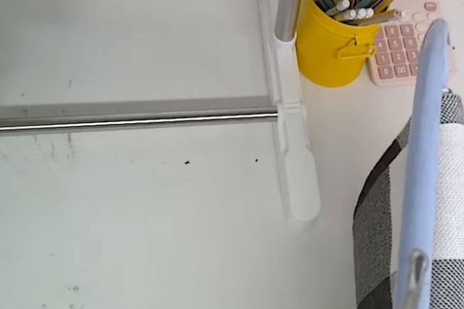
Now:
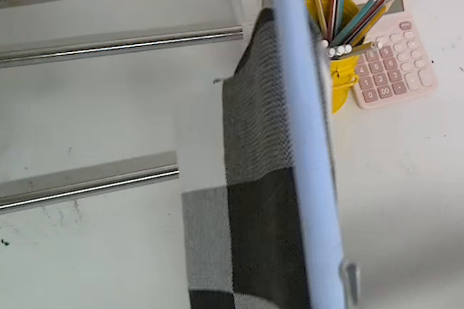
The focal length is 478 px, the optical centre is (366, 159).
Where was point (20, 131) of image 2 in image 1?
[21, 57]
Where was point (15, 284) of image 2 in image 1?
out of view
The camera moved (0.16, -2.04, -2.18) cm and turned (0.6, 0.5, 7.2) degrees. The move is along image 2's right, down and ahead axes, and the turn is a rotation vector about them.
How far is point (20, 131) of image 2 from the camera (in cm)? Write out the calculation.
Same point in image 1: (21, 57)
Lens distortion: small, but non-square pixels can throw off triangulation
Depth by eye ≈ 51.4 cm
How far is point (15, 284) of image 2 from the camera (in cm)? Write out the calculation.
Same point in image 1: out of view, so can't triangulate
Depth by eye ≈ 45.7 cm
